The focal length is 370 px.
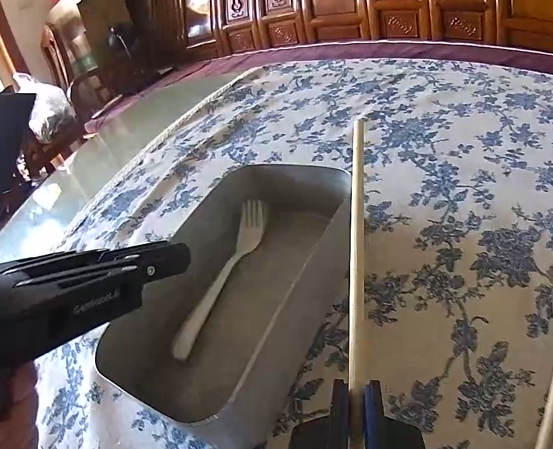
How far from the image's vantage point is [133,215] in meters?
0.443

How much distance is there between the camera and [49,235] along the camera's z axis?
52.8 centimetres

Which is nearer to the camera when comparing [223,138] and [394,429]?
[394,429]

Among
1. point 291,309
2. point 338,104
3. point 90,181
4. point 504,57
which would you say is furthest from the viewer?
point 504,57

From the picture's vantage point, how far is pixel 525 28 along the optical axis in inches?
34.49

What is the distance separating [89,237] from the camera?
0.451 meters

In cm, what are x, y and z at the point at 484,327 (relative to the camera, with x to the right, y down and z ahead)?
(13.0, 6.2, 20.1)

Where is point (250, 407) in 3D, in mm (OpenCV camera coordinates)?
(-16, 92, 175)

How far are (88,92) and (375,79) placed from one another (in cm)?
155.6

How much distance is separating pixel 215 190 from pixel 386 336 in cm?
18.4

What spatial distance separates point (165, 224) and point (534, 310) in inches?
14.32

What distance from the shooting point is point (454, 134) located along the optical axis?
14.86 inches

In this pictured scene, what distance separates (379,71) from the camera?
0.593 m

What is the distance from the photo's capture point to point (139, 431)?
22.5 centimetres

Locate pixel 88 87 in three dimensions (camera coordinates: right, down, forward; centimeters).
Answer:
(-93.5, -70.0, 157.8)

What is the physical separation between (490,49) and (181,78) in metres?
1.193

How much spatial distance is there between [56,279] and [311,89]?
526 mm

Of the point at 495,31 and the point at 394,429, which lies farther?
the point at 495,31

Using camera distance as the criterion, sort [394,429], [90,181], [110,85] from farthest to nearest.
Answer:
[110,85] > [90,181] > [394,429]

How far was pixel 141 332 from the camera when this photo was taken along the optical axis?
256mm

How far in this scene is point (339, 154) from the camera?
395 millimetres

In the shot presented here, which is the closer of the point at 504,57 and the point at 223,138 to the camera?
the point at 223,138

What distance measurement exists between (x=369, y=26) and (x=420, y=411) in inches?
52.78
